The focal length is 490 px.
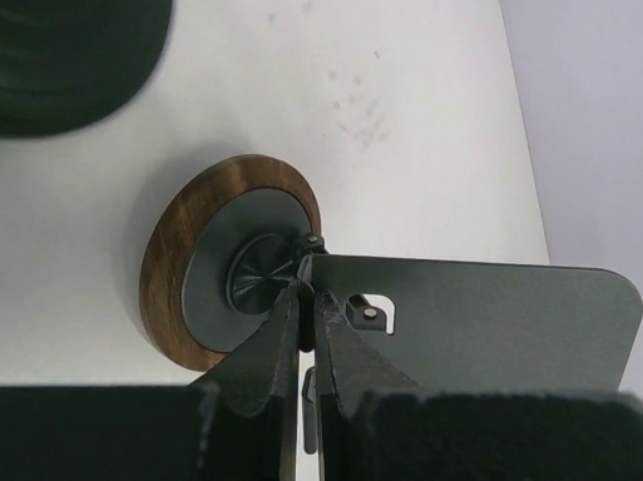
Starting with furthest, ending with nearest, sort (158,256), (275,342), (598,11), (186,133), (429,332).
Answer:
(598,11)
(186,133)
(158,256)
(429,332)
(275,342)

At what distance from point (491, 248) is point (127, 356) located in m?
0.352

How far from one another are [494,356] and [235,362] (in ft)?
0.289

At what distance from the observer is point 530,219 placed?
527 millimetres

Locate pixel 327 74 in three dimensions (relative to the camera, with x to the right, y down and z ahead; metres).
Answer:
(0.003, -0.090, 0.265)

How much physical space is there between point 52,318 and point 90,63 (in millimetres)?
85

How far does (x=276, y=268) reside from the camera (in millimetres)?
201

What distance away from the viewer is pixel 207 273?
183 millimetres

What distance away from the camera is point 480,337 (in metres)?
0.143

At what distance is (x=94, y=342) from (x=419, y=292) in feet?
0.382

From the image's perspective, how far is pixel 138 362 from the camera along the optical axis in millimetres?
187

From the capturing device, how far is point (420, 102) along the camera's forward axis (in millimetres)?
342

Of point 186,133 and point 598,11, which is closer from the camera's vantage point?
point 186,133

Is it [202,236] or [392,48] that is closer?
[202,236]

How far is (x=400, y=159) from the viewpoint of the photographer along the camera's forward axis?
12.78 inches

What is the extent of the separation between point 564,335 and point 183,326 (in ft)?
0.420

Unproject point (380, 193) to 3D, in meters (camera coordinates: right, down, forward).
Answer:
(0.037, -0.029, 0.308)

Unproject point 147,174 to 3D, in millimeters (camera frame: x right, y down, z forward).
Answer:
(-67, -25, 187)

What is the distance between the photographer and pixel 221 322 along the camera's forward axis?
195 mm

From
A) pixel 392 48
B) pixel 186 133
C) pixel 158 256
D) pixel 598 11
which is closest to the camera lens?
pixel 158 256

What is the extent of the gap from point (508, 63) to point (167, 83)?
0.372 m

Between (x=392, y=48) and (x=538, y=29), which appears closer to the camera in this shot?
(x=392, y=48)

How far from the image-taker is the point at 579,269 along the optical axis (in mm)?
134
